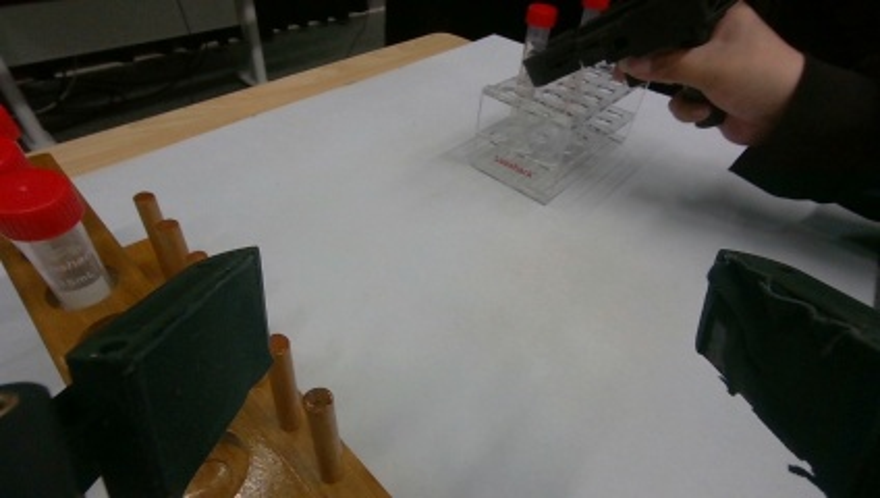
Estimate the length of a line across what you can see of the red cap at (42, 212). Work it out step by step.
Real span ≈ 2.0 cm
Opposite edges: (42, 171), (42, 239)
Span in pixels = 239 - 171 = 68 px
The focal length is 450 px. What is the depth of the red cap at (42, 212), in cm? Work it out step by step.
Depth = focal length · real span / span in pixels = 450 · 2.0 / 68 = 13.2 cm
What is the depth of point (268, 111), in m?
0.483
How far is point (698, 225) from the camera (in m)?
0.366
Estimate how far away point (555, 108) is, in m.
0.342
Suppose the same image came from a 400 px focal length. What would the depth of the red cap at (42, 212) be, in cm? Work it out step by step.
Depth = focal length · real span / span in pixels = 400 · 2.0 / 68 = 11.8 cm
